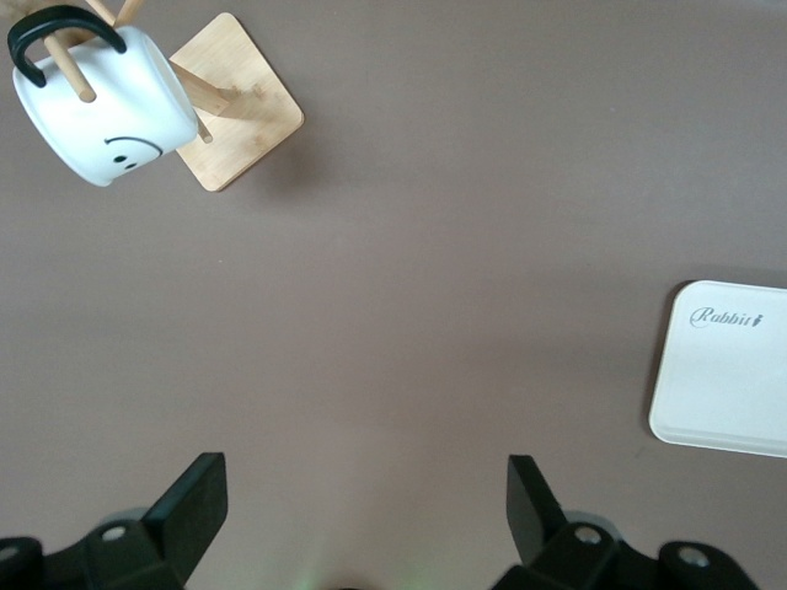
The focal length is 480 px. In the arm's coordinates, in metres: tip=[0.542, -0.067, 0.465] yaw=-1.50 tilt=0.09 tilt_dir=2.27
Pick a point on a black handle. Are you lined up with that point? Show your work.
Black handle: pixel (42, 23)
Where the gripper would land: (416, 296)
Offset right in the image ≈ -0.213 m
Offset up in the image ≈ 0.216 m
Image right, in the arm's axes = (cos(yaw), sin(yaw)) = (cos(-1.50), sin(-1.50)) = (0.071, -0.997)
Image up, in the arm's axes = (-sin(yaw), cos(yaw)) = (0.997, 0.071)
Move = offset right * image right + offset up * image up = -0.213 * (0.071, -0.997) + 0.216 * (0.997, 0.071) = (0.200, 0.228) m
Goal = tip + move = (0.542, -0.067) + (0.200, 0.228) = (0.742, 0.161) m
Length of the move = sqrt(0.200^2 + 0.228^2) = 0.303 m
Lined up (within 0.02 m)? 0.303 >= 0.02, so no
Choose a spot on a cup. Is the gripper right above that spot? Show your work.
Cup: pixel (140, 117)
Where the gripper would land: (416, 296)
Offset right in the image ≈ -0.179 m
Offset up in the image ≈ 0.169 m
Image right, in the arm's axes = (cos(yaw), sin(yaw)) = (cos(-1.50), sin(-1.50)) = (0.071, -0.997)
Image up, in the arm's axes = (-sin(yaw), cos(yaw)) = (0.997, 0.071)
Move = offset right * image right + offset up * image up = -0.179 * (0.071, -0.997) + 0.169 * (0.997, 0.071) = (0.156, 0.190) m
Goal = tip + move = (0.542, -0.067) + (0.156, 0.190) = (0.698, 0.123) m
Length of the move = sqrt(0.156^2 + 0.190^2) = 0.246 m
Lined up (within 0.02 m)? 0.246 >= 0.02, so no
